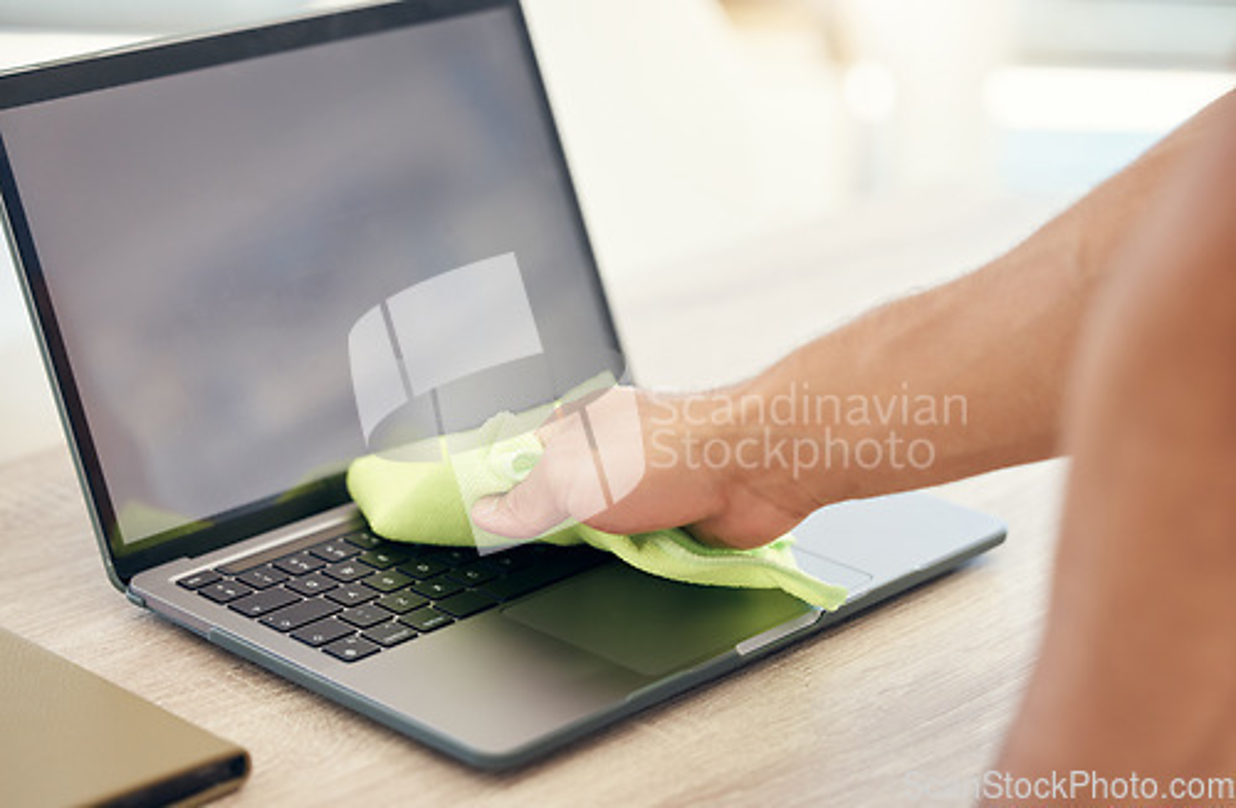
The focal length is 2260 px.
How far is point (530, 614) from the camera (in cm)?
103.0
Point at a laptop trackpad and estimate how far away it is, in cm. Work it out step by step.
Location: (653, 618)
Edge pixels: (505, 614), (809, 609)
Size in the image = sqrt((809 - 505)^2 + (614 - 609)^2) = 304 px
True size ≈ 13.8 cm
Depth = focal length * true size / size in the image = 2260 * 13.8 / 304 = 102.6 cm
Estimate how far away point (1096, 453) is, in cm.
76.5
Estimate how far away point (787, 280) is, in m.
1.61
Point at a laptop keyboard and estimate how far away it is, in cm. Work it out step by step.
Location: (379, 586)
Edge pixels: (176, 581), (601, 557)
Size in the image = sqrt((601 - 176)^2 + (581 - 557)^2) = 426 px
True size ≈ 20.0 cm
Depth = focal length * true size / size in the image = 2260 * 20.0 / 426 = 106.1 cm
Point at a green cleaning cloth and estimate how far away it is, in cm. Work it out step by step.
Location: (503, 468)
Edge pixels: (354, 468), (844, 591)
Size in the image = sqrt((844 - 354)^2 + (591 - 468)^2) = 505 px
True size ≈ 24.4 cm
Depth = focal length * true size / size in the image = 2260 * 24.4 / 505 = 109.2 cm
